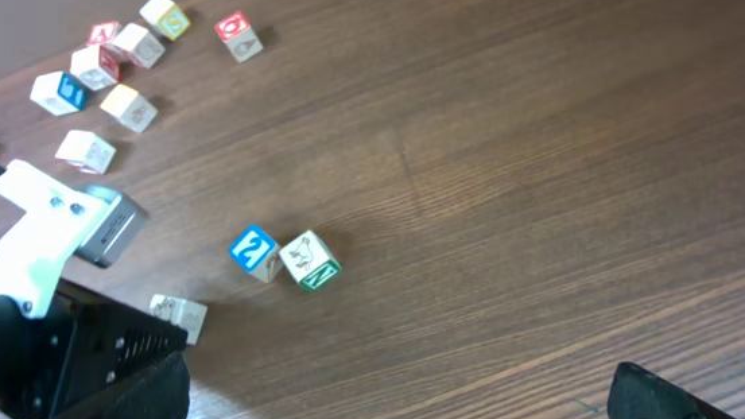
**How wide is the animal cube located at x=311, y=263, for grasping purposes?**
1.2 in

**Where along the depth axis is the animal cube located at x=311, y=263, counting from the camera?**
12.4 in

